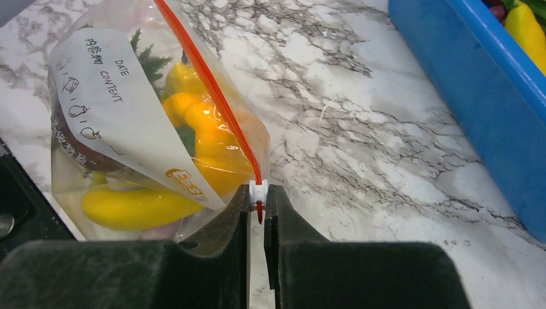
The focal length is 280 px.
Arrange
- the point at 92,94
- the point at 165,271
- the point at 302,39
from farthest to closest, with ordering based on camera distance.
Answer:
the point at 302,39 → the point at 92,94 → the point at 165,271

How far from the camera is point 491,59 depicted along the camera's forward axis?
0.698 feet

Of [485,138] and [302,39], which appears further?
[302,39]

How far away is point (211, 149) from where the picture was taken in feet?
0.520

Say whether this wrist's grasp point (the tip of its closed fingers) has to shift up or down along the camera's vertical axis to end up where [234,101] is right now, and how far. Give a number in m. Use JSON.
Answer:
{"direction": "up", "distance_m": 0.053}

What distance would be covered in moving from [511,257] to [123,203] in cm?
33.6

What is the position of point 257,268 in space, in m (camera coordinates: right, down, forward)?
(-0.018, 0.113, 0.283)

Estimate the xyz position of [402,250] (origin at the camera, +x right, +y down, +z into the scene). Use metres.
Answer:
(0.015, 0.011, 0.034)

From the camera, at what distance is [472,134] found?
28.5 cm

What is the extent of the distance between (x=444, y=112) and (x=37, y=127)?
52.8 cm

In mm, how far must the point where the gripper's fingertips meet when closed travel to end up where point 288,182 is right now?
162

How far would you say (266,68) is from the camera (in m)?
0.367

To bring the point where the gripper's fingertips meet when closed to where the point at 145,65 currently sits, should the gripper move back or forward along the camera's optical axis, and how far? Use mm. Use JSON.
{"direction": "forward", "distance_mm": 22}

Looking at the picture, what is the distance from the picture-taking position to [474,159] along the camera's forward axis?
0.291 m

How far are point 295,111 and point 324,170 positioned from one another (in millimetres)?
82

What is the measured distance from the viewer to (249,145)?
0.156 m

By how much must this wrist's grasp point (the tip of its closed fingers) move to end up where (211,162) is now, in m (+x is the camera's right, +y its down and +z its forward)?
(-0.029, -0.015, 0.008)

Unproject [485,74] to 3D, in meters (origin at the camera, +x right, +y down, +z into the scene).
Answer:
(0.174, -0.068, 0.227)

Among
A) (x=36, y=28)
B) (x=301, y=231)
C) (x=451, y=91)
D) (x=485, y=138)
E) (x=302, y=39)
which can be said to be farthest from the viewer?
(x=36, y=28)

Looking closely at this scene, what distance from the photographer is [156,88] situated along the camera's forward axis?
0.169 m

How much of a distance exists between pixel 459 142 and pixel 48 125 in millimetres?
521

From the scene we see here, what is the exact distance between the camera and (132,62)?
0.164 metres

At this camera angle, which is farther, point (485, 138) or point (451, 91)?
point (451, 91)

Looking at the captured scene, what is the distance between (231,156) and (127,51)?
0.090 metres

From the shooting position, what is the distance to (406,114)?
319 millimetres

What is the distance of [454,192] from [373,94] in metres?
0.138

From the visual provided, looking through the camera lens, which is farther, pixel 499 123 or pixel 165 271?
pixel 499 123
